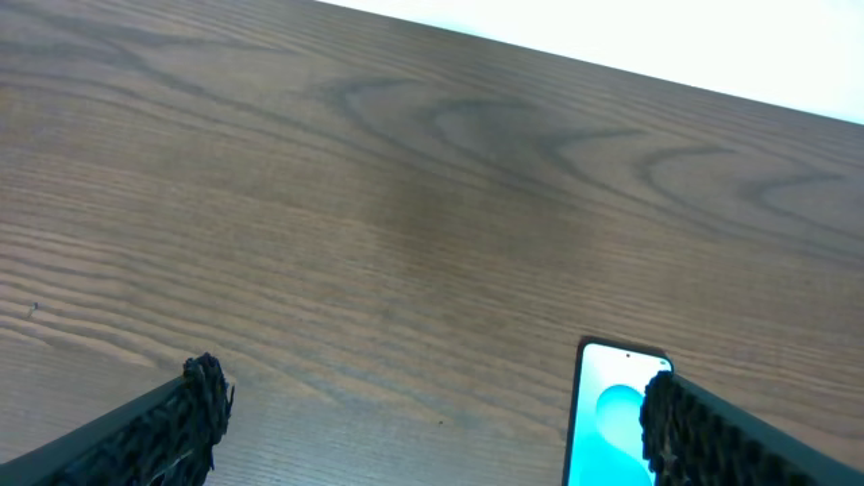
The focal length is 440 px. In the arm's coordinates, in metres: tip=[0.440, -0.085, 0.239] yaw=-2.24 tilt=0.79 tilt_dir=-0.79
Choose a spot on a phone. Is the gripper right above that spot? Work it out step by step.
Phone: pixel (616, 366)
Spot straight below the gripper: (394, 392)
Gap right in the image ≈ 0.170 m
Gap up in the image ≈ 0.020 m
Image right, in the arm's axes = (cos(yaw), sin(yaw)) = (cos(-2.24), sin(-2.24)) = (-0.620, -0.784)
Image up, in the arm's axes = (-sin(yaw), cos(yaw)) = (0.784, -0.620)
Move = gap right · image right + gap up · image up = 0.170 · (-0.620, -0.784) + 0.020 · (0.784, -0.620) = (-0.090, -0.146) m
New position = tip + move = (0.440, -0.085) + (-0.090, -0.146) = (0.350, -0.231) m
Length of the move = √((-0.090)² + (-0.146)²) = 0.172 m
Lined up (within 0.02 m)? 0.172 ≥ 0.02, so no
